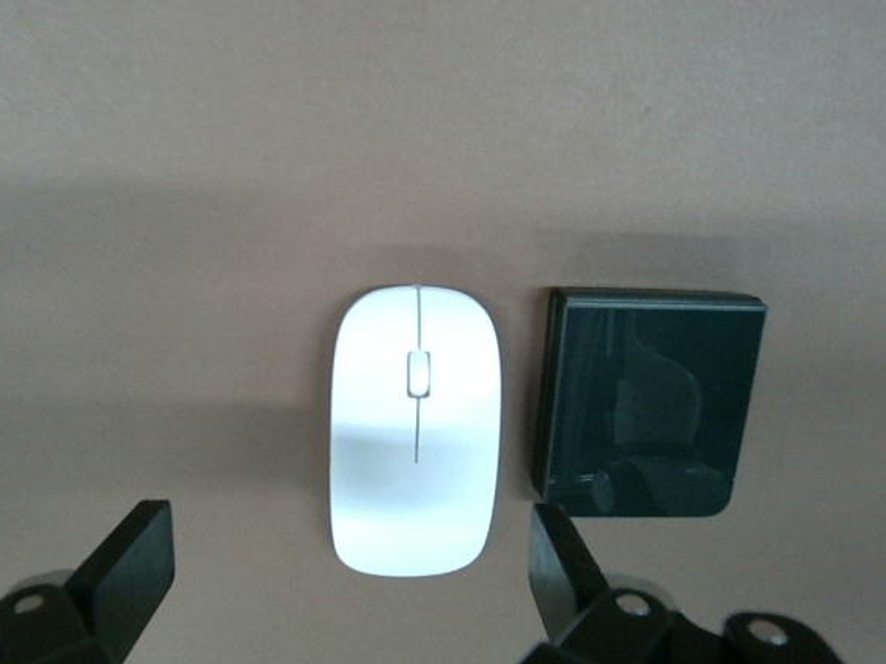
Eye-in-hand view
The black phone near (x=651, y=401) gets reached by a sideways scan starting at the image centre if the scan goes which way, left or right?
right
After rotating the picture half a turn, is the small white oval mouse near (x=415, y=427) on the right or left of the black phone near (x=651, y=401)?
right
